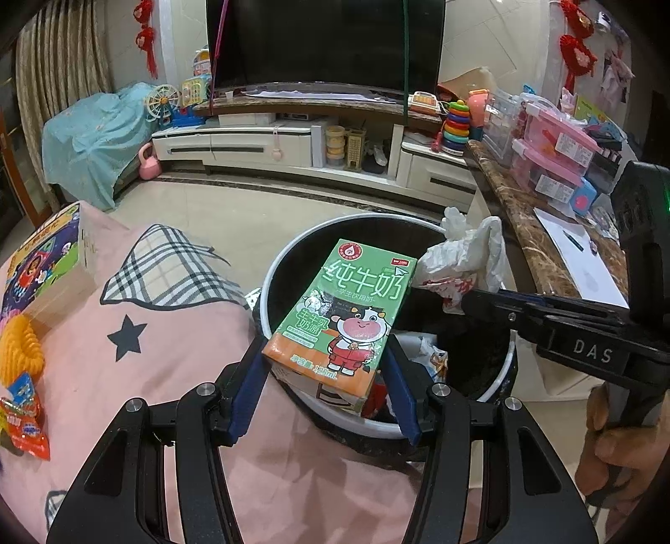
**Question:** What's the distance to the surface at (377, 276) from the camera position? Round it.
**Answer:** Maybe 13 cm.

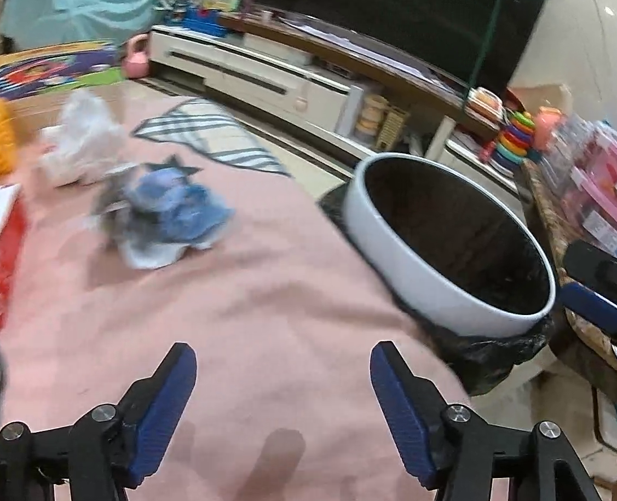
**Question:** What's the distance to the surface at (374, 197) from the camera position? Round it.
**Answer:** Maybe 31 cm.

